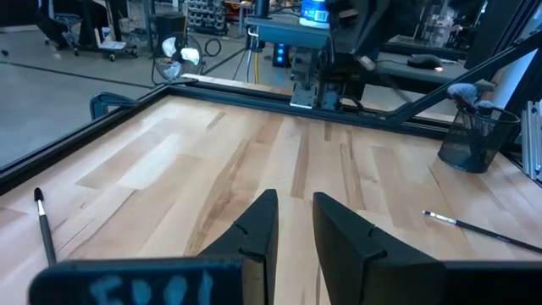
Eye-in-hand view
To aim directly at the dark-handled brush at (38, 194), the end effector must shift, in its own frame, down.
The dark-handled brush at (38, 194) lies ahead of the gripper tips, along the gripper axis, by 17.7 centimeters.
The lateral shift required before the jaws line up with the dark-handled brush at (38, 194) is 27.8 centimeters to the left.
